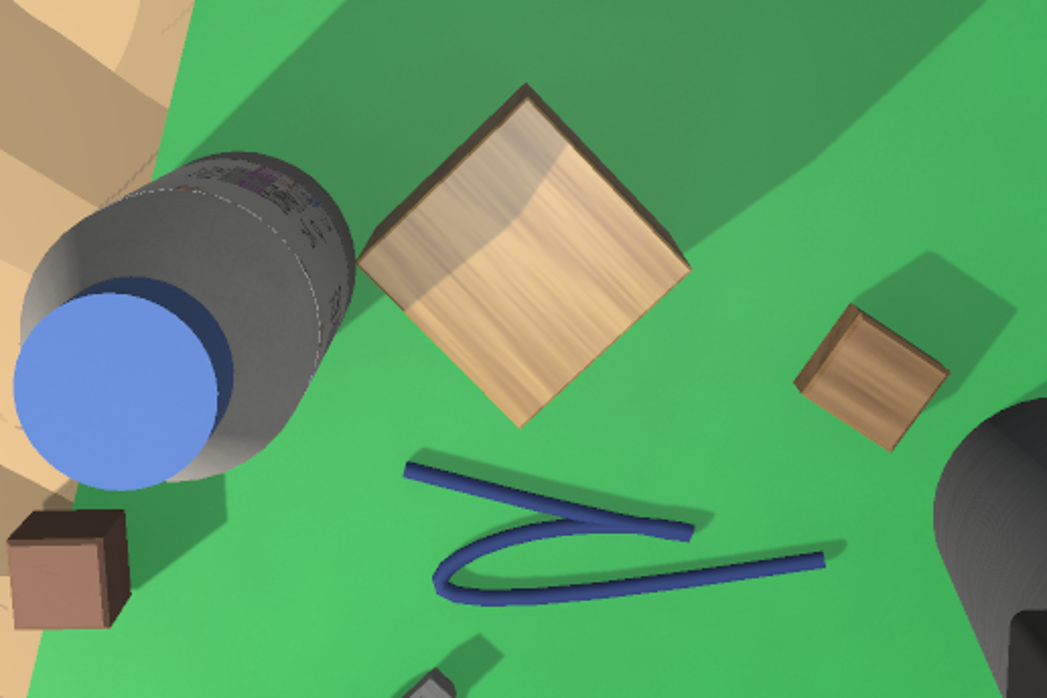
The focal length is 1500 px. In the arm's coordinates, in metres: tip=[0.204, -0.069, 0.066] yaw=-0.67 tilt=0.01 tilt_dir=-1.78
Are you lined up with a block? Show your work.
Block: at (522, 256)
Spot straight below the gripper: (471, 325)
Gap right in the image ≈ 0.010 m
Gap up in the image ≈ 0.013 m
Image right, in the arm's axes = (cos(yaw), sin(yaw)) = (cos(-0.67), sin(-0.67)) = (0.784, -0.621)
Image up, in the arm's axes = (-sin(yaw), cos(yaw)) = (0.621, 0.784)
Move = gap right × image right + gap up × image up = 0.010 × (0.784, -0.621) + 0.013 × (0.621, 0.784) = (0.016, 0.004) m
New position = tip + move = (0.204, -0.069) + (0.016, 0.004) = (0.220, -0.065) m
Length of the move = √(0.016² + 0.004²) = 0.016 m
Lined up (within 0.02 m)? 0.016 < 0.02, so yes
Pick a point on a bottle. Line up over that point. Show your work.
Bottle: at (181, 323)
Spot straight below the gripper: (471, 325)
Gap right in the image ≈ -0.040 m
Gap up in the image ≈ 0.015 m
Image right, in the arm's axes = (cos(yaw), sin(yaw)) = (cos(-0.67), sin(-0.67)) = (0.784, -0.621)
Image up, in the arm's axes = (-sin(yaw), cos(yaw)) = (0.621, 0.784)
Move = gap right × image right + gap up × image up = -0.040 × (0.784, -0.621) + 0.015 × (0.621, 0.784) = (-0.022, 0.037) m
New position = tip + move = (0.204, -0.069) + (-0.022, 0.037) = (0.182, -0.032) m
Length of the move = √((-0.022)² + 0.037²) = 0.043 m
Lined up to begin with (within 0.02 m)? 0.043 ≥ 0.02, so no
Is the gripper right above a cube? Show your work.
Cube: at (70, 569)
Spot straight below the gripper: (471, 325)
Gap right in the image ≈ -0.087 m
Gap up in the image ≈ -0.056 m
Image right, in the arm's axes = (cos(yaw), sin(yaw)) = (cos(-0.67), sin(-0.67)) = (0.784, -0.621)
Image up, in the arm's axes = (-sin(yaw), cos(yaw)) = (0.621, 0.784)
Move = gap right × image right + gap up × image up = -0.087 × (0.784, -0.621) + (-0.056) × (0.621, 0.784) = (-0.103, 0.010) m
New position = tip + move = (0.204, -0.069) + (-0.103, 0.010) = (0.101, -0.059) m
Length of the move = √((-0.103)² + 0.010²) = 0.103 m
Lined up (within 0.02 m)? 0.103 ≥ 0.02, so no
